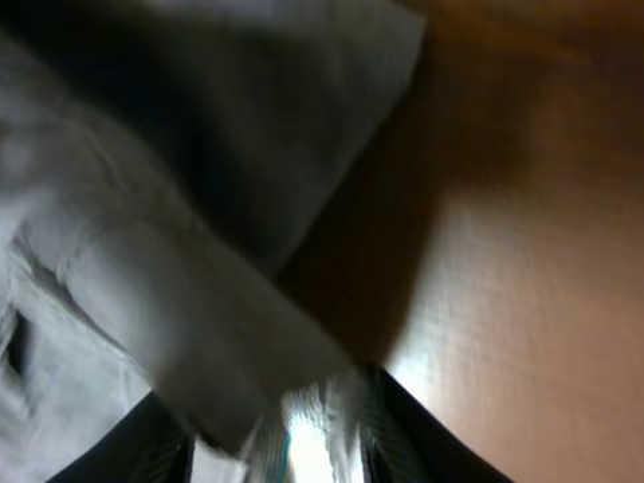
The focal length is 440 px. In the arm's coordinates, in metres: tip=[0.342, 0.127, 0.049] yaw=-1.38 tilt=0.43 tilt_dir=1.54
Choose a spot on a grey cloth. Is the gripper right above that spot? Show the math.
Grey cloth: pixel (46, 172)
Where the gripper would land: (347, 288)
Error right in the picture ~ -0.110 m
Error up in the picture ~ 0.035 m
Picture right, in the arm's axes = (cos(yaw), sin(yaw)) = (cos(-1.38), sin(-1.38)) = (0.190, -0.982)
Picture up, in the arm's axes = (-sin(yaw), cos(yaw)) = (0.982, 0.190)
Move = error right * picture right + error up * picture up = -0.110 * (0.190, -0.982) + 0.035 * (0.982, 0.190) = (0.013, 0.115) m
Goal = tip + move = (0.342, 0.127) + (0.013, 0.115) = (0.355, 0.242) m
Length of the move = sqrt(0.013**2 + 0.115**2) = 0.116 m
Lined up (within 0.02 m)? 0.116 >= 0.02, so no
